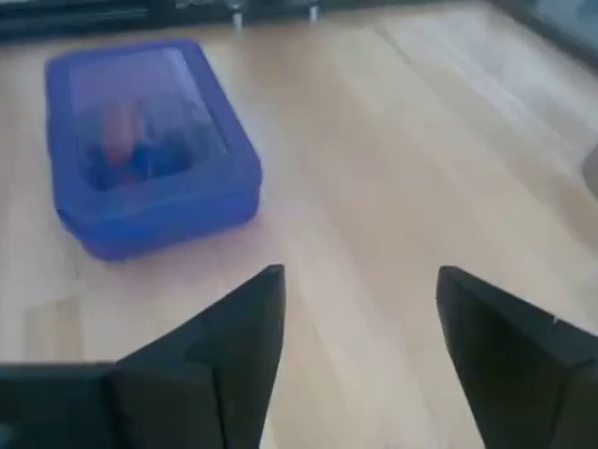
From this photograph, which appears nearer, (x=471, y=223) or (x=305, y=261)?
(x=305, y=261)

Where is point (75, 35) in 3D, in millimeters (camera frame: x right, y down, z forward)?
(-258, -219, 483)

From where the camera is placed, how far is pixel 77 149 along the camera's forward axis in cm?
28.0

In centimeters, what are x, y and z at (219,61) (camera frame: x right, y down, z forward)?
(-9.0, -18.7, 47.1)

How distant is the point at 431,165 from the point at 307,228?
0.148 metres

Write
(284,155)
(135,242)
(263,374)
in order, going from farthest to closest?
1. (284,155)
2. (135,242)
3. (263,374)

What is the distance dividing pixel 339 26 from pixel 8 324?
0.505 metres

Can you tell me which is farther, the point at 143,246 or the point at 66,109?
the point at 66,109

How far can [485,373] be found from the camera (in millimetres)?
79

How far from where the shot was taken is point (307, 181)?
14.02 inches

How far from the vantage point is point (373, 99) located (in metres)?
0.447

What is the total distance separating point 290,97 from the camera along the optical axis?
436 millimetres

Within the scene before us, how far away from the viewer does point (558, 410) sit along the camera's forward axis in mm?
58

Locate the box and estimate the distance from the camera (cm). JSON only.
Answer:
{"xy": [152, 144], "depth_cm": 32.7}

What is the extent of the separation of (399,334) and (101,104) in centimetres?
29.4

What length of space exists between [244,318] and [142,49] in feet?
1.189

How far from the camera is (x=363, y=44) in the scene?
1.729 ft

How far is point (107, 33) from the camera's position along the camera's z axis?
1.615 feet
